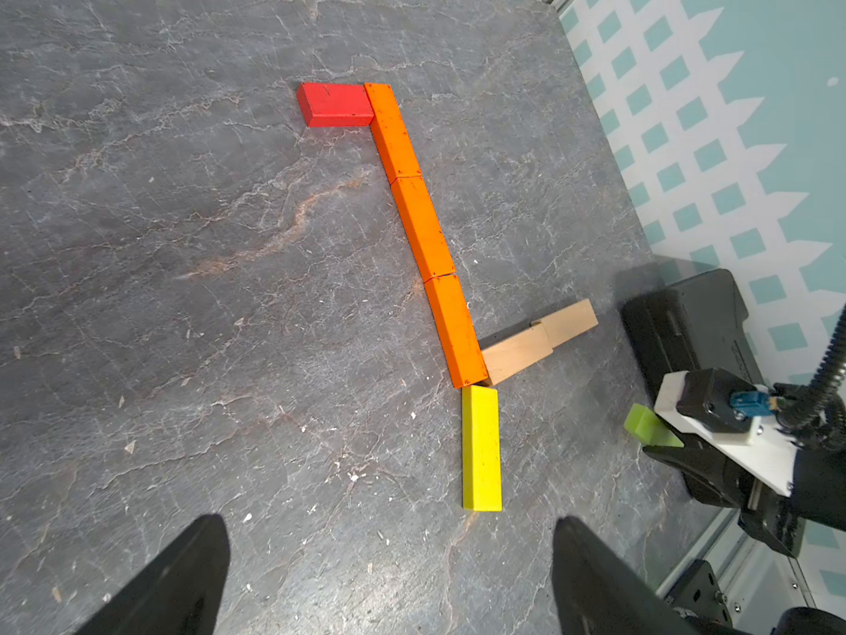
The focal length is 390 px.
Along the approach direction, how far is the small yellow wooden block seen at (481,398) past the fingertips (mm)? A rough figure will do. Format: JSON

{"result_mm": 200}

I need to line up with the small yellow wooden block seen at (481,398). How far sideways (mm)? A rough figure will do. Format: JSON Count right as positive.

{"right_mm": 80}

